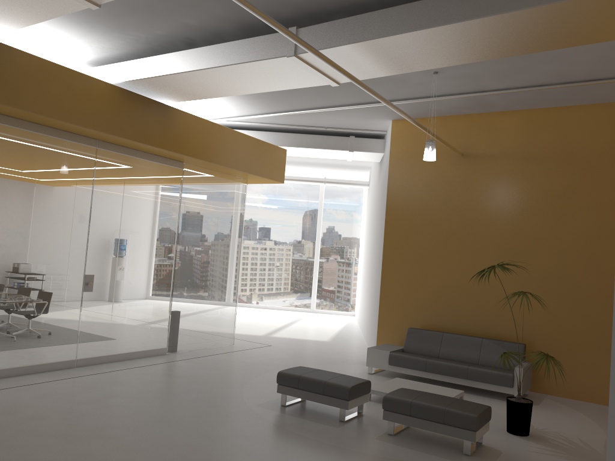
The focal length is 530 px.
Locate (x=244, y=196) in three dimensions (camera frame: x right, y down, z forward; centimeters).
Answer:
(-125, -67, 1059)

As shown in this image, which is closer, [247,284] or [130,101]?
[130,101]

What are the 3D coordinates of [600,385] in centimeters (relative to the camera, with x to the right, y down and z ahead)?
(430, 226, 780)

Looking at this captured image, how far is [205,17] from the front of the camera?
20.3 ft

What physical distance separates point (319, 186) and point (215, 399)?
40.1 ft

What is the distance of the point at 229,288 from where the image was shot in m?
10.3

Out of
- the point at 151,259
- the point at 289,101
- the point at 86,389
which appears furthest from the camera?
the point at 289,101

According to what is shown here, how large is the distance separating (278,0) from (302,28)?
380 mm

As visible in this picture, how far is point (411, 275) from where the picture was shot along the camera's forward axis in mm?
9497

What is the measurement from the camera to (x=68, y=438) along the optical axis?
4.85m

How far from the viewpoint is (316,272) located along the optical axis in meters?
17.9

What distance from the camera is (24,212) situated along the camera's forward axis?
689 centimetres

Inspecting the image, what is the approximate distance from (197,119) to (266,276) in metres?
9.87

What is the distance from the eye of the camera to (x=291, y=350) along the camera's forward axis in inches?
407

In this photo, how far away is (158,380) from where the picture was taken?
7184 mm

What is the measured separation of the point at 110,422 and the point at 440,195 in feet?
21.0

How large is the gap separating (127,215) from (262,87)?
2.97 meters

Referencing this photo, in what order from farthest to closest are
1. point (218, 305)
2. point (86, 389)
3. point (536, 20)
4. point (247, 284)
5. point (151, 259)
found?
point (247, 284) → point (218, 305) → point (151, 259) → point (86, 389) → point (536, 20)

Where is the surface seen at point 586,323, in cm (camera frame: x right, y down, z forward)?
(417, 139, 797)

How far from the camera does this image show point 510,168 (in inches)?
344

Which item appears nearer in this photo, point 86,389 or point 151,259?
point 86,389

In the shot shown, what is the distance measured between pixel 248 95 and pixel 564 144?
17.0 feet
